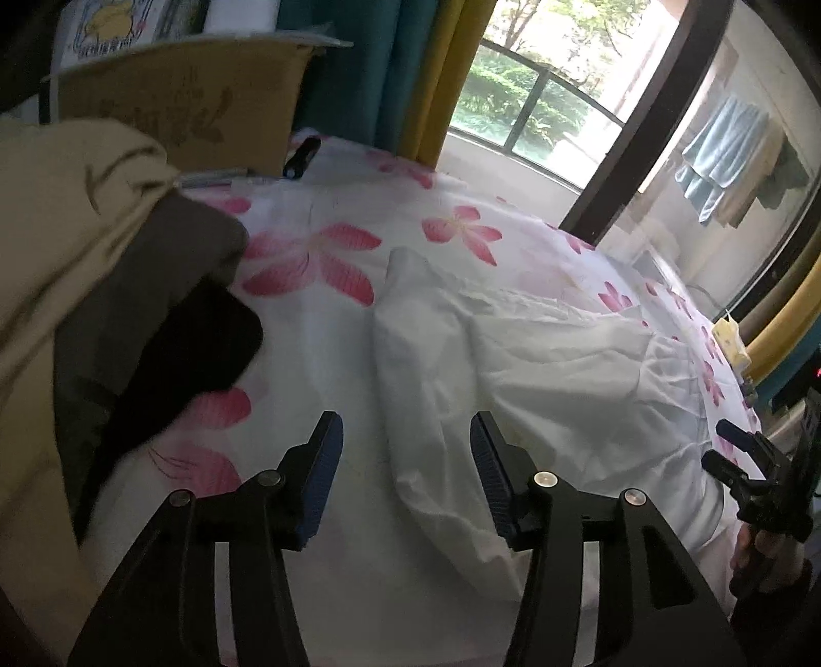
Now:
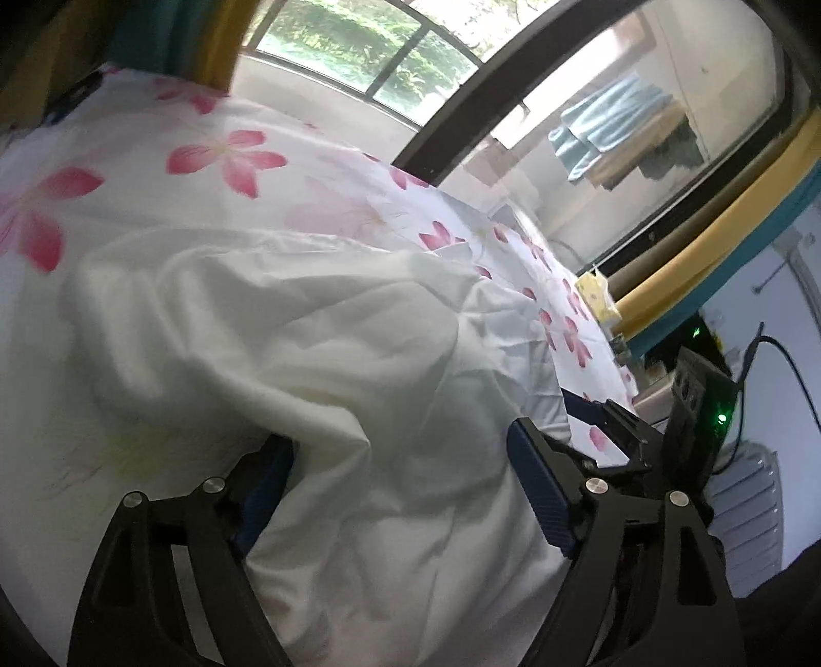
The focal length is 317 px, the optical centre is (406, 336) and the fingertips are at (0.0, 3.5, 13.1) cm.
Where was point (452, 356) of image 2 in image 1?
[635, 392]
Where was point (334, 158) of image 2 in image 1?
[529, 229]
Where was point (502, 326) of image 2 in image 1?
[670, 367]
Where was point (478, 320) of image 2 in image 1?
[654, 365]
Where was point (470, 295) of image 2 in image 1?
[648, 347]
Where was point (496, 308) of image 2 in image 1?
[667, 355]
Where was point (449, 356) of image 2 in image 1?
[633, 392]
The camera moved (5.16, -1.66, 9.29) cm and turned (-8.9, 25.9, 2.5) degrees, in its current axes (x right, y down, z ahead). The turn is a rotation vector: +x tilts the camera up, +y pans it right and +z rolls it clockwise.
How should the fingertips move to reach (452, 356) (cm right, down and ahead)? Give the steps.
Match in image 1: (635, 392)
Lens distortion: too large to triangulate
Depth ~ 13.1 cm
Right of the camera = (x - centre x) * depth / focal length = (452 - 406) * 13.1 / 317 = 1.9 cm
Down from the camera = (y - centre y) * depth / focal length = (356 - 336) * 13.1 / 317 = 0.8 cm
From the fingertips = (right, down, depth) - fingertips = (1.9, 0.8, 13.1) - (0.0, 3.5, 13.1) = (1.9, -2.7, 0.0) cm
Between the fingers? no
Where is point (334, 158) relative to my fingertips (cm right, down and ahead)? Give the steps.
Match in image 1: (529, 229)
Lens distortion: too large to triangulate
Depth ~ 27.7 cm
Right of the camera ~ -7.2 cm
Down from the camera ~ -17.9 cm
From the fingertips = (right, down, depth) - fingertips = (-7.2, -17.9, 27.7) - (0.0, 3.5, 13.1) = (-7.2, -21.4, 14.6) cm
Between the fingers? no
